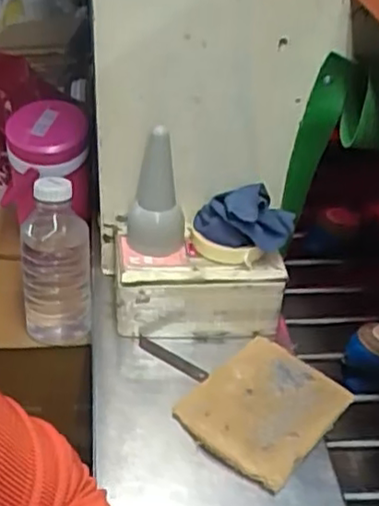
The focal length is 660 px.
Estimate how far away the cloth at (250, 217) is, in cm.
74.7
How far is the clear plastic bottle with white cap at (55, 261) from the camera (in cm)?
87.3
